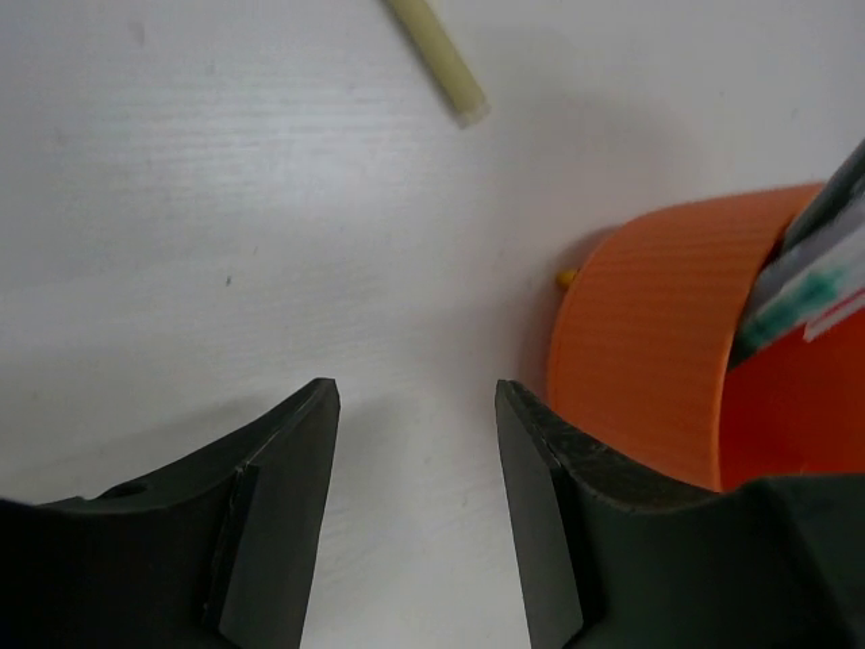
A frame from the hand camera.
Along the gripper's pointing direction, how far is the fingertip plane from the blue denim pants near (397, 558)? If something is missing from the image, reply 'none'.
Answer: none
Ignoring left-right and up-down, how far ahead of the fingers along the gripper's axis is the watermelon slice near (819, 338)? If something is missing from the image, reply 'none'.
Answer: none
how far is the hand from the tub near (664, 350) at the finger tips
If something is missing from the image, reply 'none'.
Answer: about 78 mm
